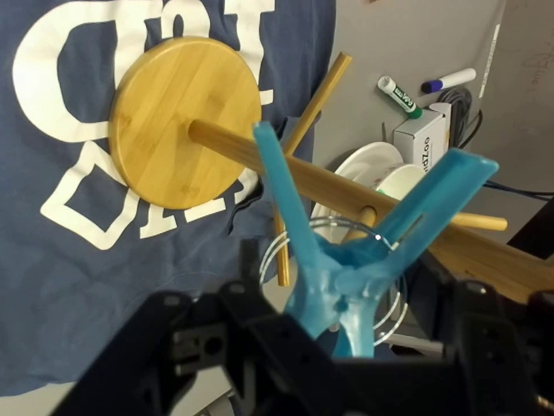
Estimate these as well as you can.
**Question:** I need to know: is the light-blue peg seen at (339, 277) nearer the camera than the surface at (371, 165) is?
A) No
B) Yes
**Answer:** B

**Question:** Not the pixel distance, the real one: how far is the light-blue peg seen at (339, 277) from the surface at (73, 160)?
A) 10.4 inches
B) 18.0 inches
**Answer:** A

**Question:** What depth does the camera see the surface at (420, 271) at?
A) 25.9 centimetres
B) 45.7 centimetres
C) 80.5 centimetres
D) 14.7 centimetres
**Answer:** D

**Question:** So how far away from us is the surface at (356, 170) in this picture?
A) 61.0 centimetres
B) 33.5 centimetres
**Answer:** A

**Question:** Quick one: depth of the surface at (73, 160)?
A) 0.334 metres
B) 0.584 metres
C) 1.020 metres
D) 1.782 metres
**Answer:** A

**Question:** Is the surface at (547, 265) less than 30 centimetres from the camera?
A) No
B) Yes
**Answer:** B

